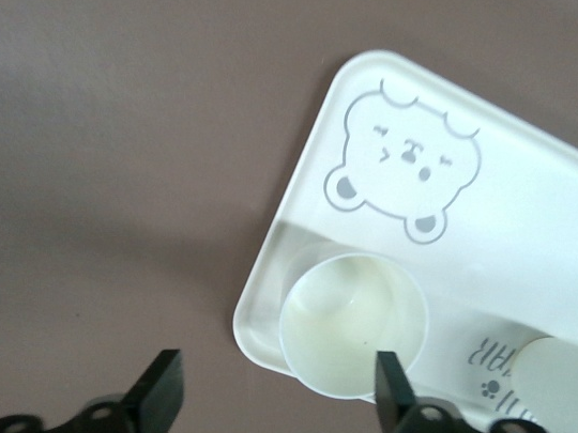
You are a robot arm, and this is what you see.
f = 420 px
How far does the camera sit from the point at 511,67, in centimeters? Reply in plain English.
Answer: Looking through the camera, the point at 511,67 is about 28.2 centimeters away.
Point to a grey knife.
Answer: This photo doesn't show any grey knife.
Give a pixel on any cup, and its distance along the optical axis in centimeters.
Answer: 344,316, 28.2 centimeters
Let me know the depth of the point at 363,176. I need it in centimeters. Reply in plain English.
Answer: The distance from the camera to the point at 363,176 is 27.8 centimeters.
